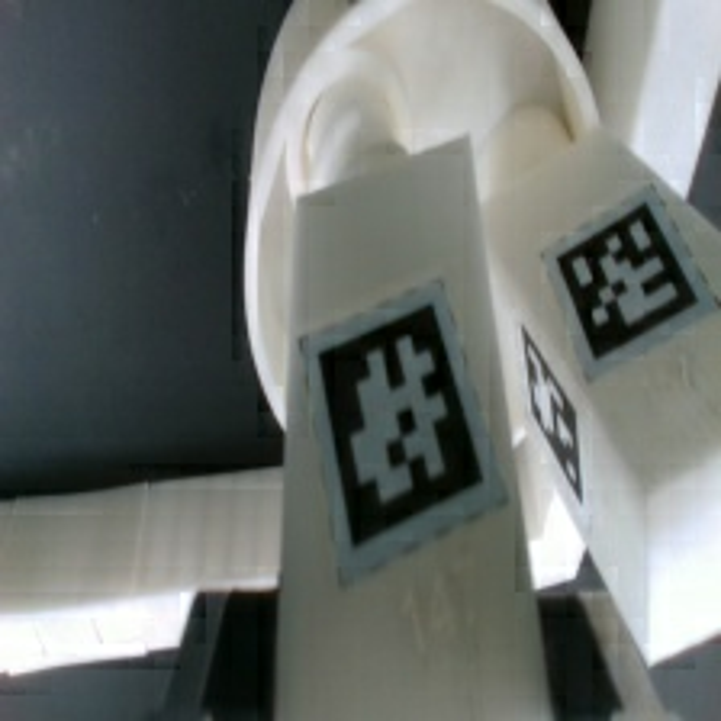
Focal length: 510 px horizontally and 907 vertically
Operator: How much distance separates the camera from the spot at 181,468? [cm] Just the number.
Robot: 20.2
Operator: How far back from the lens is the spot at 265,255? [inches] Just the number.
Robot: 5.5
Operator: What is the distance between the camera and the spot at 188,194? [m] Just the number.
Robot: 0.159
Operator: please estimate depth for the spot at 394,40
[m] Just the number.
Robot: 0.123
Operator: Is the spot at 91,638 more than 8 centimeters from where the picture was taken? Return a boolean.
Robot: True
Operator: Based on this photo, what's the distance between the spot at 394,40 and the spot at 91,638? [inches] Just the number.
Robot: 6.3
